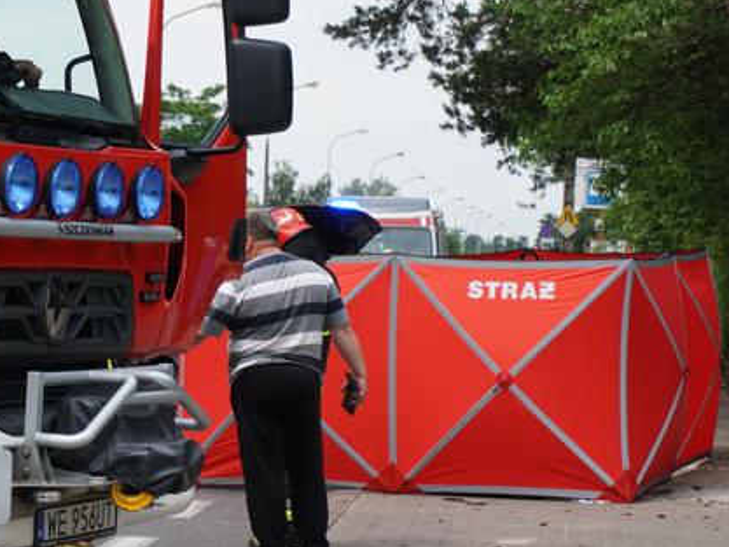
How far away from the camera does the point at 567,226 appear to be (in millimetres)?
34004

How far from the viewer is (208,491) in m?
12.4

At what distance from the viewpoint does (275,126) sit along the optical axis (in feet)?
21.0

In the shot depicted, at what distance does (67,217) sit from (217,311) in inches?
118

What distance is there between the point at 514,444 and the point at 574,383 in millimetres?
580

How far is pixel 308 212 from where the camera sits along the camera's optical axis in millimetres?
10015

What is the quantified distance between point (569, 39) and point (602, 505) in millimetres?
7107

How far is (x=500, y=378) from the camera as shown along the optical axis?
1213 centimetres

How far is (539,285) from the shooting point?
40.2 ft

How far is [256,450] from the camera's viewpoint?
8.80m

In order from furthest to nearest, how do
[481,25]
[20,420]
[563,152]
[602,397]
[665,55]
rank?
[481,25]
[563,152]
[665,55]
[602,397]
[20,420]

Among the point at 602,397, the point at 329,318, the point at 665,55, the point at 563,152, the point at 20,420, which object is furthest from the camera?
the point at 563,152

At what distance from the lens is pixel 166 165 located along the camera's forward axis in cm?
628

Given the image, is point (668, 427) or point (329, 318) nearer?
point (329, 318)

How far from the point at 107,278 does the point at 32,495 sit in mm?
881

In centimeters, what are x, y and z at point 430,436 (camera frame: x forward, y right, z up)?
(1230, 45, -111)

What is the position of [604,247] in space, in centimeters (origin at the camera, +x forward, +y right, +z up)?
(3369, 447, 49)

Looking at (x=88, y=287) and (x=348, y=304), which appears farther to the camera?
(x=348, y=304)

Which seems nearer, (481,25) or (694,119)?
(694,119)

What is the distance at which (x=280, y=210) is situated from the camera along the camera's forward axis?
9.68 metres

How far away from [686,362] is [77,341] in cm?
824

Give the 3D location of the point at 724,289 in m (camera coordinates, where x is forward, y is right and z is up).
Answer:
(24.30, 4.85, -0.21)

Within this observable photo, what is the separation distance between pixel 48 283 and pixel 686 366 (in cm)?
838
